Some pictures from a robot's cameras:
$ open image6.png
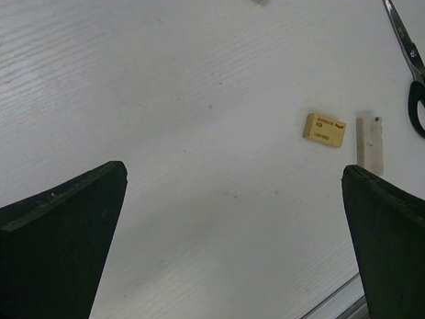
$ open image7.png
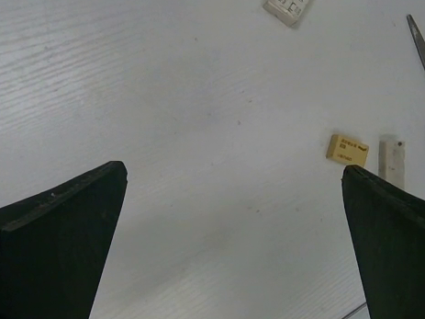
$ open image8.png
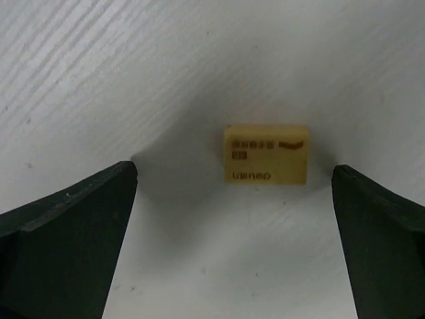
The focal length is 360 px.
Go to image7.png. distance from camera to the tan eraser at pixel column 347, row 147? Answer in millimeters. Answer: 306 mm, roughly.
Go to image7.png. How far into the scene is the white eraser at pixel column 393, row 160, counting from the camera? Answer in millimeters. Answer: Its depth is about 321 mm.
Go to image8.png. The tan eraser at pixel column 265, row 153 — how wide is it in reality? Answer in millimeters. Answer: I'd put it at 23 mm.
